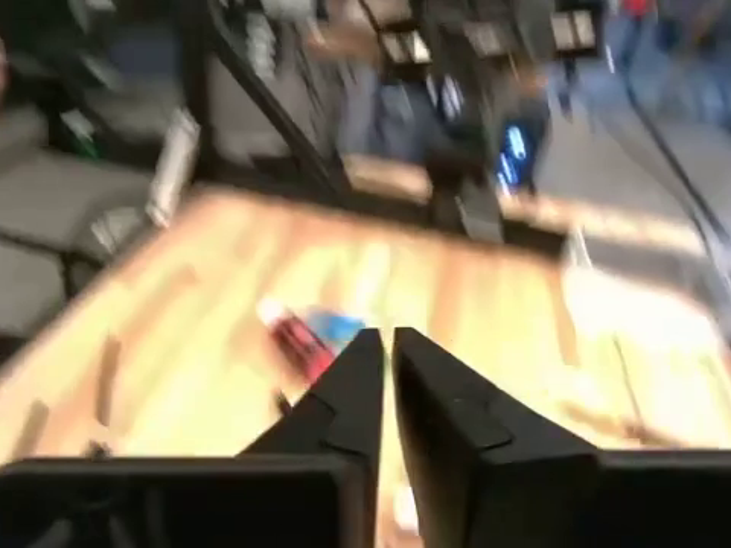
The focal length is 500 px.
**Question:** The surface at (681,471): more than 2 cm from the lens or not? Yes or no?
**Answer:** Yes.

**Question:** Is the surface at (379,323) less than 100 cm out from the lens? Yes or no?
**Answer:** Yes.

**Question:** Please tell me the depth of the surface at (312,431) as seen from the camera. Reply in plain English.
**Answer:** Around 6.3 cm.

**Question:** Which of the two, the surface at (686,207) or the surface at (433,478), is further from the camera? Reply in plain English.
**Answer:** It's the surface at (686,207).

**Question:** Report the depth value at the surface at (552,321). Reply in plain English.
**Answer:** Roughly 59.0 cm.

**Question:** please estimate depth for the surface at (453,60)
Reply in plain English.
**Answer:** It's roughly 43.4 cm from the lens.

